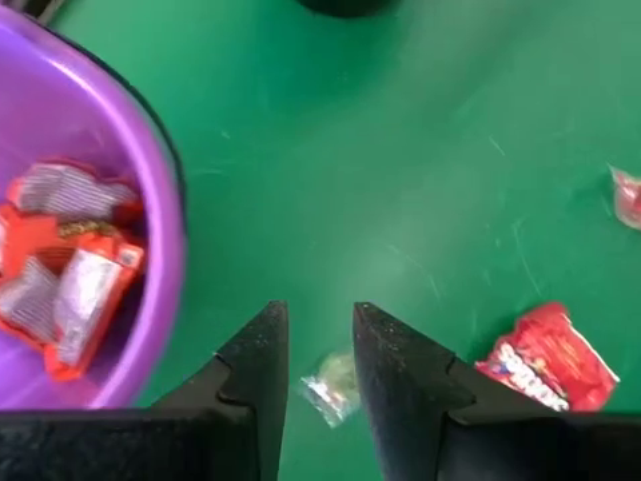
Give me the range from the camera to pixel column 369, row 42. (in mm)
I'd estimate 300 millimeters.
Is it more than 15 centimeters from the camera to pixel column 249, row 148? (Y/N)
Y
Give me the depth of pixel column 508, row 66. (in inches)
About 12 inches.
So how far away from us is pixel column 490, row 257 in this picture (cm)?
30 centimeters from the camera.
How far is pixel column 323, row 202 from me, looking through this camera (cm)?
29 centimeters, roughly.
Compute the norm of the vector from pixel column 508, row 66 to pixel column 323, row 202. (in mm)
I'd say 162 millimeters.
